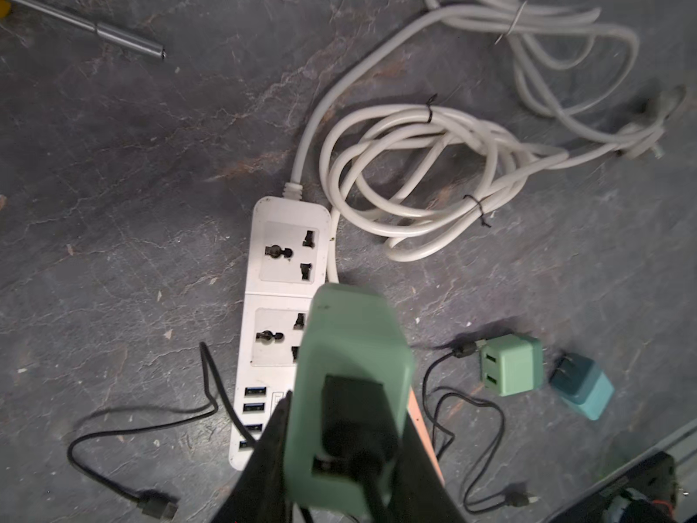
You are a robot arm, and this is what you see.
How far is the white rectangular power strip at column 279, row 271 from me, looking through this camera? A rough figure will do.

~18 cm

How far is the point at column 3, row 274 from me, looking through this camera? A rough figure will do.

~16 cm

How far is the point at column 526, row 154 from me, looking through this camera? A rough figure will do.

~23 cm

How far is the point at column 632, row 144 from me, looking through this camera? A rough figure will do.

~30 cm

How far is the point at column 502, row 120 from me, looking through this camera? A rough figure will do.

~26 cm

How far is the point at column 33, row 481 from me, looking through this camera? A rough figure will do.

~17 cm

